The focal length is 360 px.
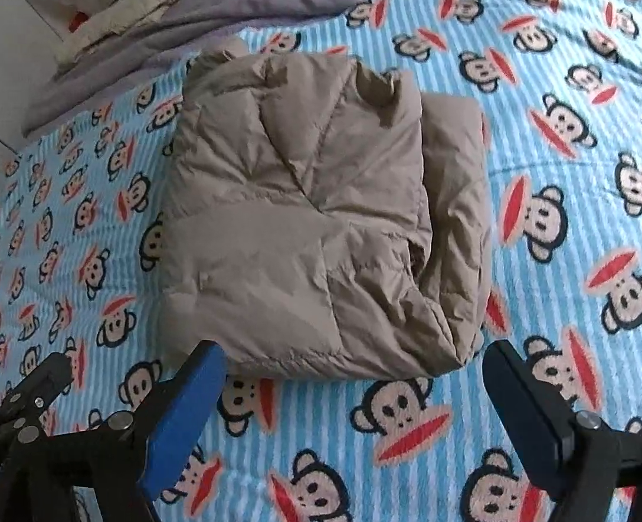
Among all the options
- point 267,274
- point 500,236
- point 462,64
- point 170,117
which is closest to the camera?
point 267,274

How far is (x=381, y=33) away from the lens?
1.455 ft

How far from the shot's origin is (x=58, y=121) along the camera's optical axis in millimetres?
705

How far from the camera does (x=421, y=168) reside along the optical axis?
0.837ft

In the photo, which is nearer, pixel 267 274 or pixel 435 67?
pixel 267 274

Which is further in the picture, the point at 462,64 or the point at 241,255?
the point at 462,64

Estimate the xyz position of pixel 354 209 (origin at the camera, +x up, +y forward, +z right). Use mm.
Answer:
(36, 250, 23)

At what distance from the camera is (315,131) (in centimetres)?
26.2

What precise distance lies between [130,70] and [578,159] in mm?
859

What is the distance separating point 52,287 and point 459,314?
0.596 meters

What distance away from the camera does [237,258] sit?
0.258m

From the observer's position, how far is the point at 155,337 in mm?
374

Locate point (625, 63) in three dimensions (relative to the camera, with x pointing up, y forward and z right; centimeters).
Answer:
(26.7, 30.2, 40.5)

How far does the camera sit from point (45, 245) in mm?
524

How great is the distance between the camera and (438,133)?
0.854ft

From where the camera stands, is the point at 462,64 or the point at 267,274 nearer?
the point at 267,274

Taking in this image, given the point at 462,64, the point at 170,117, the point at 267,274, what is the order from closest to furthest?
the point at 267,274 < the point at 462,64 < the point at 170,117

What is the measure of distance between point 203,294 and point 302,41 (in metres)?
0.421

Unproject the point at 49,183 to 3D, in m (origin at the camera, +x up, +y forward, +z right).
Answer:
(0.155, 0.599, -0.585)

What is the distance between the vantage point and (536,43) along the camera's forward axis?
1.142 feet

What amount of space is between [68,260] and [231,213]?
1.308 ft

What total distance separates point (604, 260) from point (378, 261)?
0.221 meters

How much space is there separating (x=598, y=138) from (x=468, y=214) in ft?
0.727
